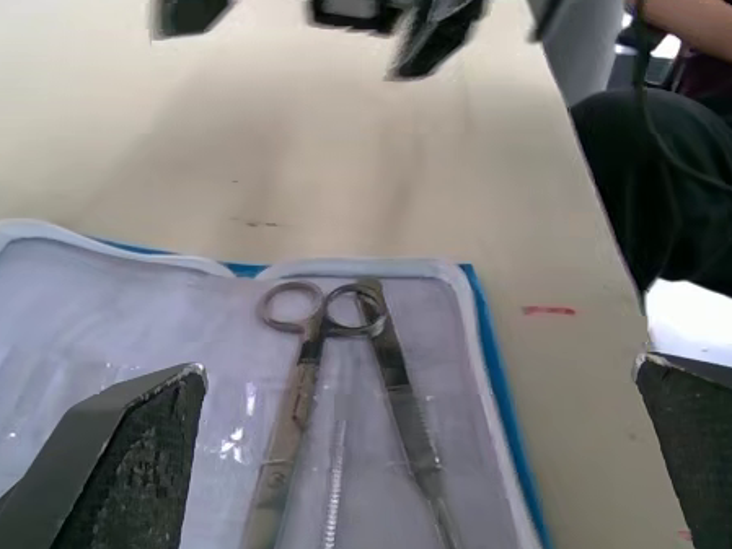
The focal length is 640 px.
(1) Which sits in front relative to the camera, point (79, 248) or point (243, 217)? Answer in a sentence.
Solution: Between point (79, 248) and point (243, 217), the one closer to the camera is point (79, 248).
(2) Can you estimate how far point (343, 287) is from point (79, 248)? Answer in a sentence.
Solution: In the real scene, point (79, 248) and point (343, 287) are separated by 0.101m, point to point.
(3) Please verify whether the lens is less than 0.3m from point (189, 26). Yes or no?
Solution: yes
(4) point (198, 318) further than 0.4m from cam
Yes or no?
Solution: no
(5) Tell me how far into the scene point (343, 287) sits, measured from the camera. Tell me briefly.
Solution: In camera coordinates, point (343, 287) has a depth of 0.230m.
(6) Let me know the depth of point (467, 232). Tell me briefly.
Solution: Point (467, 232) appears at a camera distance of 0.274m.
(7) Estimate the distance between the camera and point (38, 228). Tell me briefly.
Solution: The photo places point (38, 228) at a depth of 0.239m.
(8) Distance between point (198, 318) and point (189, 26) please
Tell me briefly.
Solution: From point (198, 318) to point (189, 26) it is 0.101m.
